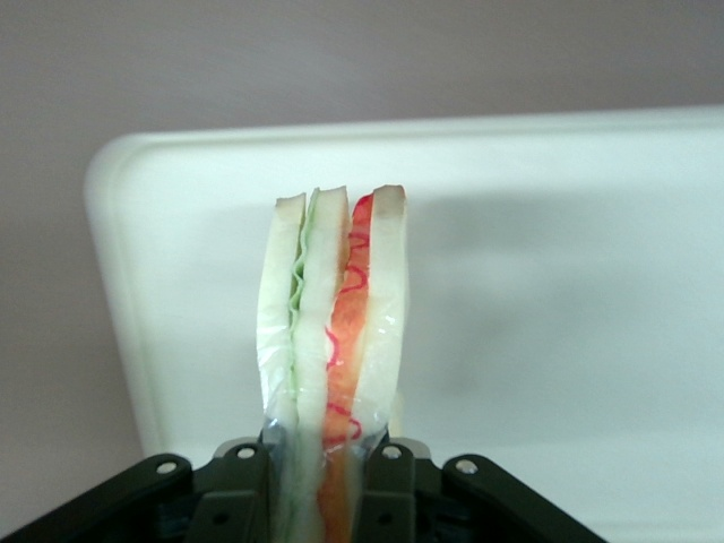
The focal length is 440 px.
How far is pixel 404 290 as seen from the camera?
0.135 meters

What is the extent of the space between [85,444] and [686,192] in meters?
0.373

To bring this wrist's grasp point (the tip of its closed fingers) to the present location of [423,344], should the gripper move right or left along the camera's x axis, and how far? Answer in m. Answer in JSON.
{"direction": "right", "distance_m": 0.045}

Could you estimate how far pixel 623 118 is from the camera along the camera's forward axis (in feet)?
0.683

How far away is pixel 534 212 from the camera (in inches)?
8.77

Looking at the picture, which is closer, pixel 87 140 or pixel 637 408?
pixel 87 140

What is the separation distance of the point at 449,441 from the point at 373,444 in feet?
0.514

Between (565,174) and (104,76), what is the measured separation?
0.758ft

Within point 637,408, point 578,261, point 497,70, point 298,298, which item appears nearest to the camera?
point 298,298

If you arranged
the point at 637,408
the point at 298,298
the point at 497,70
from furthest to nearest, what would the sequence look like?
the point at 637,408 → the point at 497,70 → the point at 298,298

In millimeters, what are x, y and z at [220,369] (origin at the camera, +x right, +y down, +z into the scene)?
(-85, 54, 255)

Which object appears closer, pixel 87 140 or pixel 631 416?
pixel 87 140

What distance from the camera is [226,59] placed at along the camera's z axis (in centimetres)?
20.8

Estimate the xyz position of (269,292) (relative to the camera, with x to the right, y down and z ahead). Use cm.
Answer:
(-3.0, 0.5, 13.8)

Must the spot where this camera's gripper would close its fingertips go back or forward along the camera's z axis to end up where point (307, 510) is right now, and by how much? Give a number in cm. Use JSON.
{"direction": "back", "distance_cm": 4.3}

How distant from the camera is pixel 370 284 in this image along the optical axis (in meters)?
0.136

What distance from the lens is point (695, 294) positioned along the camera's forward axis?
9.15 inches

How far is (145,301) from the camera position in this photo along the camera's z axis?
0.800 feet

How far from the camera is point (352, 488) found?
0.398 ft

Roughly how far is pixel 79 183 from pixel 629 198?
0.283 meters

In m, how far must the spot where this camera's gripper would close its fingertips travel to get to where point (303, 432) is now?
0.039

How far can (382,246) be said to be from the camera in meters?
0.141

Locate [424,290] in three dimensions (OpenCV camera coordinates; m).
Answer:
(0.032, 0.007, 0.236)

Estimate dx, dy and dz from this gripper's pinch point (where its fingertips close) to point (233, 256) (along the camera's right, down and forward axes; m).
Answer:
(-0.058, -0.064, 0.071)

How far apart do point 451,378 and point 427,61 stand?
0.549ft

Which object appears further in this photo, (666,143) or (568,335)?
(568,335)

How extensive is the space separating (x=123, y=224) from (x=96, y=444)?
14.7 centimetres
